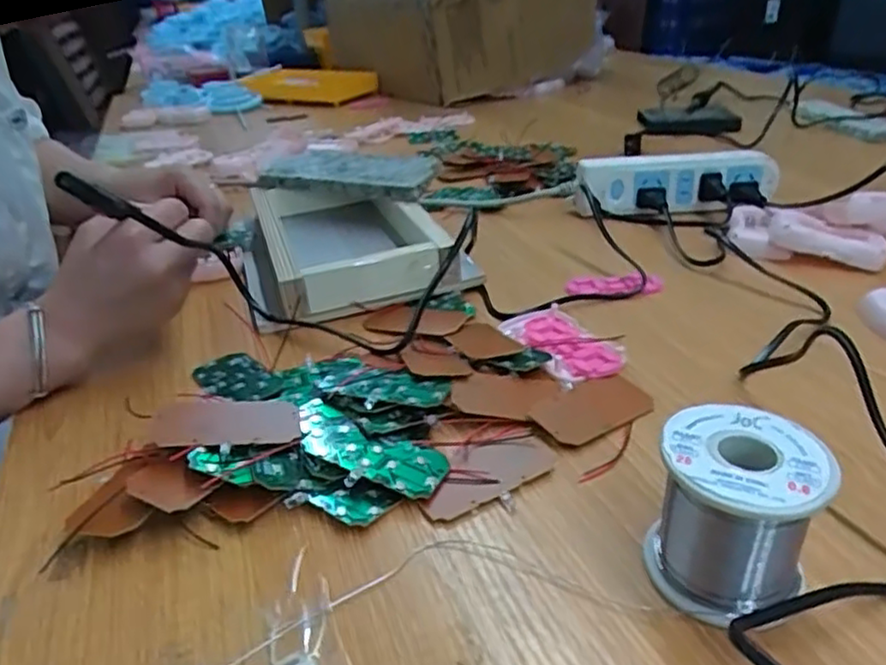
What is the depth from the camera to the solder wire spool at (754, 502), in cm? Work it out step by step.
Opposite edges: (726, 403), (726, 628)
True span across the view ≈ 9.1 cm
Span in pixels = 628 - 403 = 225 px
Focal length ≈ 670 px
Distance from the camera = focal length * true span / span in pixels = 670 * 9.1 / 225 = 27.1 cm
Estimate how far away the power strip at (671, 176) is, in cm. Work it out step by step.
Opposite edges: (577, 179), (778, 167)
True span across the view ≈ 19.9 cm
Span in pixels = sqrt((778 - 577)^2 + (179 - 167)^2) = 201 px
Distance from the camera = focal length * true span / span in pixels = 670 * 19.9 / 201 = 66.3 cm
